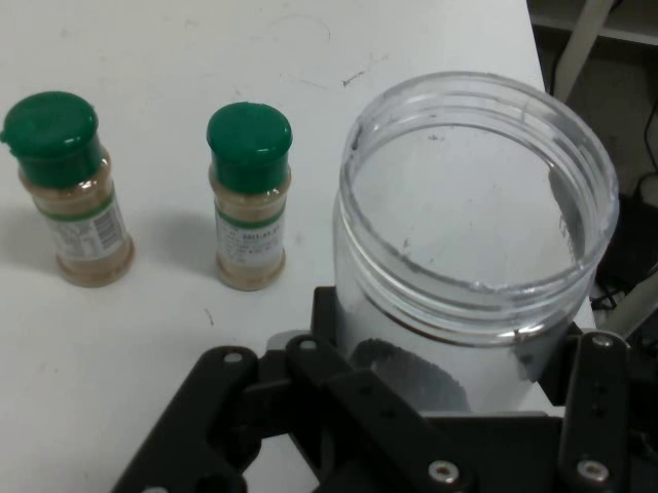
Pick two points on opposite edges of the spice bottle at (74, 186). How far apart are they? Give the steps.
Physical size ≈ 3.4 cm
Edges: (36, 205), (109, 171)
Apparent size = sqrt((109 - 36)^2 + (205 - 171)^2) = 81 px
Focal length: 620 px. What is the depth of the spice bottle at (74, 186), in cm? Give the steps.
Distance = focal length * physical size / apparent size = 620 * 3.4 / 81 = 26.0 cm
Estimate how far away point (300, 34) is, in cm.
46.8
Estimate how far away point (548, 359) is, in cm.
15.6
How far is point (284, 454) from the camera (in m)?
0.285
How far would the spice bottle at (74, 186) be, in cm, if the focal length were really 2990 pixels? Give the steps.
Distance = focal length * physical size / apparent size = 2990 * 3.4 / 81 = 125.5 cm
